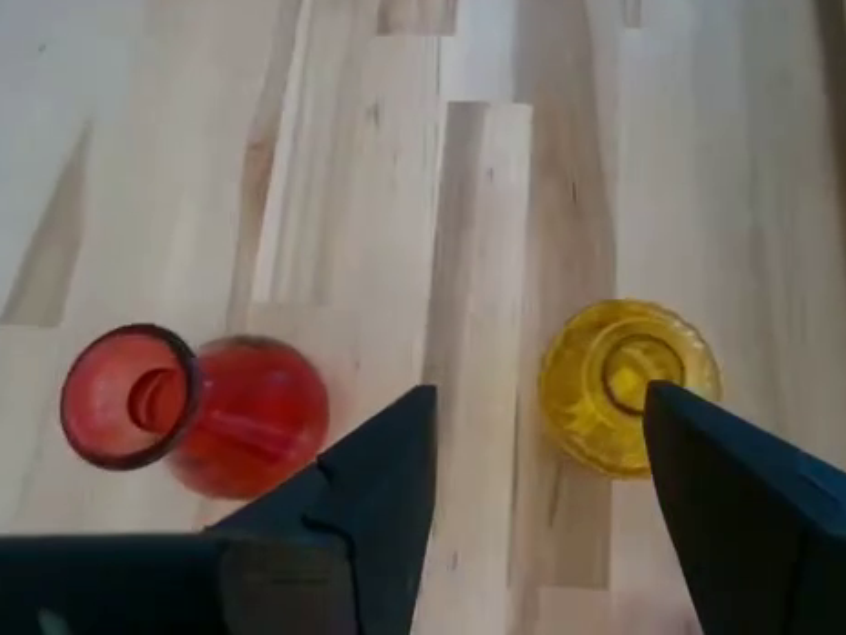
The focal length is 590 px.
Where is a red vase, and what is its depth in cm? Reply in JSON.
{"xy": [194, 398], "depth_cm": 17.2}
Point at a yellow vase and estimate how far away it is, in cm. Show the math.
Position in the image: (626, 384)
Edge pixels: (559, 450), (683, 319)
Apparent size = √((683 - 559)² + (450 - 319)²) = 180 px
Real size ≈ 5.8 cm
Depth = focal length · real size / apparent size = 590 · 5.8 / 180 = 19.0 cm
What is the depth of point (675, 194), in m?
0.29
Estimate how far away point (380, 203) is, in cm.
29.6
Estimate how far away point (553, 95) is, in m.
0.31
